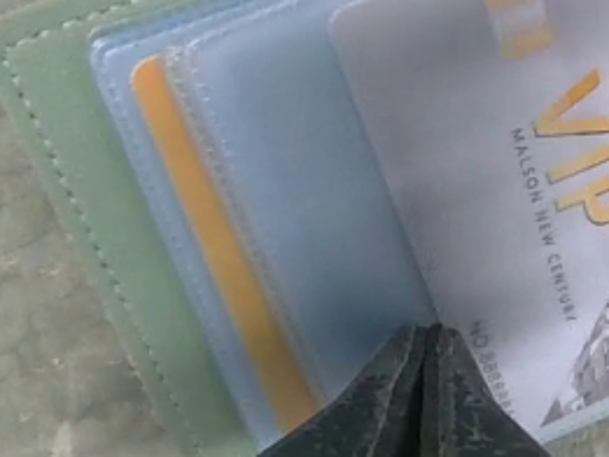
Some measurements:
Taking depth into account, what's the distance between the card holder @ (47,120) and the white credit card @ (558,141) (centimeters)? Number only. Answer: 7.7
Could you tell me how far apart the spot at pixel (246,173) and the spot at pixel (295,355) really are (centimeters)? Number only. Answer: 3.3
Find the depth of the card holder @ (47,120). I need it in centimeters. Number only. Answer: 13.6
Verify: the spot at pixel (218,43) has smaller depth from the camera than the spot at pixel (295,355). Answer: Yes
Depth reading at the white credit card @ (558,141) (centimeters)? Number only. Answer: 14.4
